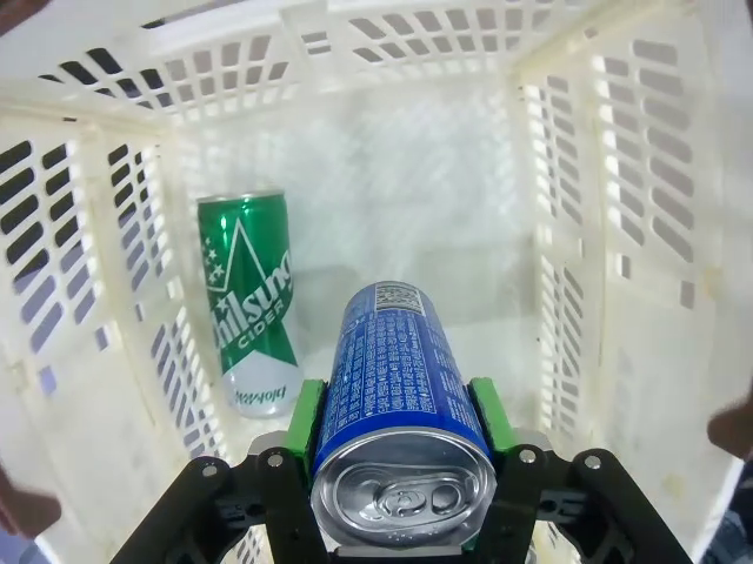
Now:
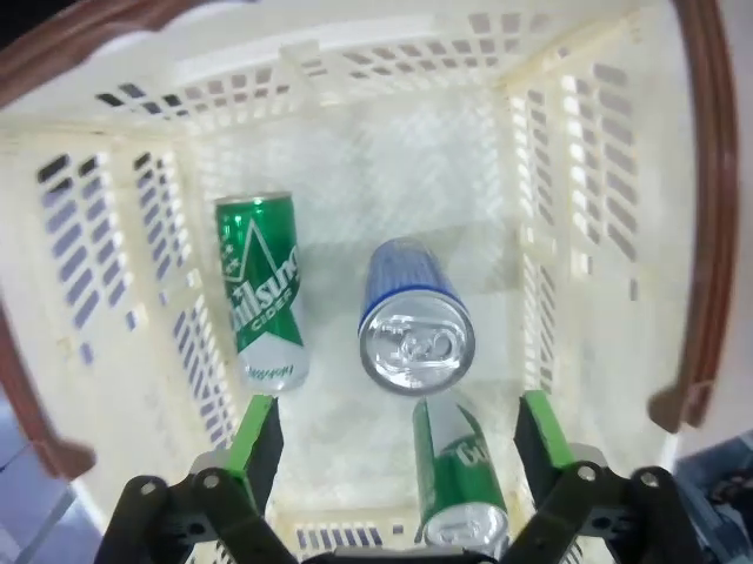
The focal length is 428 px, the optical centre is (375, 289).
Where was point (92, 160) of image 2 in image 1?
[58, 150]
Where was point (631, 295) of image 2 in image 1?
[683, 300]
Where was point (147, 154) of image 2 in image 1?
[124, 147]
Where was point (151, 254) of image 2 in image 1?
[125, 260]
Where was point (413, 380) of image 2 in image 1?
moved
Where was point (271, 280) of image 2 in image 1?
[259, 290]
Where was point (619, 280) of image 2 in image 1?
[668, 282]
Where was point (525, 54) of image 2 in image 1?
[551, 33]
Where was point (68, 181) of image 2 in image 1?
[29, 173]
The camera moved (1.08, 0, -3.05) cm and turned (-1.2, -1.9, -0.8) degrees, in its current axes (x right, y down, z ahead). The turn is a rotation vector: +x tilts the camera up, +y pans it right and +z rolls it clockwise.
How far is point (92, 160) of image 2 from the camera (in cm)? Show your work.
In image 1: (58, 150)
Lens distortion: too large to triangulate
Estimated depth ≈ 17.5 cm
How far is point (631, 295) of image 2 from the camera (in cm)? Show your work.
In image 1: (683, 300)
Lens distortion: too large to triangulate
Estimated depth ≈ 14.8 cm
